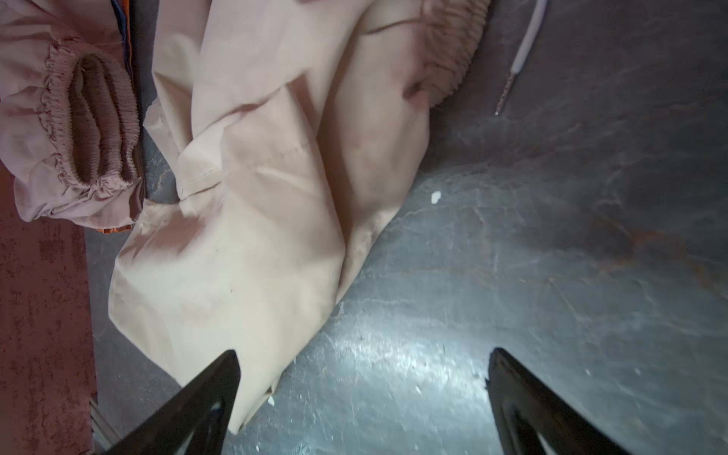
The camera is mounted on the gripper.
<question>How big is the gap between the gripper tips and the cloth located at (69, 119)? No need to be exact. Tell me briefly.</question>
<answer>The distance separating the cloth located at (69, 119) from the fingertips is 40 cm.</answer>
